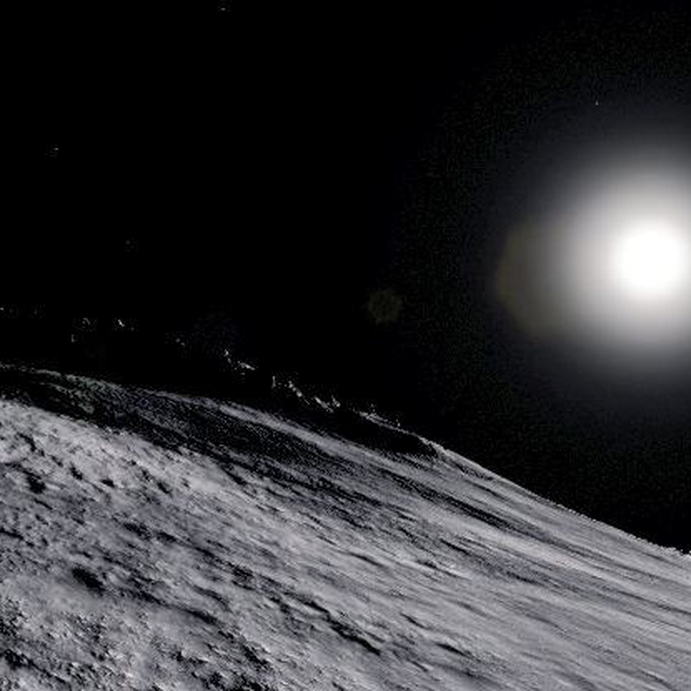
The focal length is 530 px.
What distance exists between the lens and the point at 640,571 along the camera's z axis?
38.9 metres

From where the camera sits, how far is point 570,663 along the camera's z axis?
34.7 feet

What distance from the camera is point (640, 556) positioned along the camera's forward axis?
5487cm

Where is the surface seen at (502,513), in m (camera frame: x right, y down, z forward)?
(13.36, 14.63, 48.01)

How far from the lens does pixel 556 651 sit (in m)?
11.2

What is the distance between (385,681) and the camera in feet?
23.3

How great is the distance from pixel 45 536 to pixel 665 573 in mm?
49275

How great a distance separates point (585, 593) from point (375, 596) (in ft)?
44.4

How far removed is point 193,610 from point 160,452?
2027 cm

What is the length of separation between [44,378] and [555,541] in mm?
40607

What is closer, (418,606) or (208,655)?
(208,655)

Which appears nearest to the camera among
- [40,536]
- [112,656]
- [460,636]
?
[112,656]

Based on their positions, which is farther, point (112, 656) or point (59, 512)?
point (59, 512)

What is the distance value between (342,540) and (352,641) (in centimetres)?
1053

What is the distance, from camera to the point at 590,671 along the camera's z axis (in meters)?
10.4

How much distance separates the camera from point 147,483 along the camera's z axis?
18663mm

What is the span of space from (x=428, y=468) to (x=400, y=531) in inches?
1654

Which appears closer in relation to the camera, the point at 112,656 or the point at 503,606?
the point at 112,656

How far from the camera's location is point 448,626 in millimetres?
10826

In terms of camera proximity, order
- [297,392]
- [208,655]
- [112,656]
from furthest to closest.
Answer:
[297,392], [208,655], [112,656]

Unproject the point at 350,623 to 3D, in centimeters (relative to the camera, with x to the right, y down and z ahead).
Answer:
(4, 468, 921)

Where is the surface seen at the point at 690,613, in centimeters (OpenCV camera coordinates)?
(1508, 1183, 2521)

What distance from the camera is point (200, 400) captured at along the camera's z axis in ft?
180
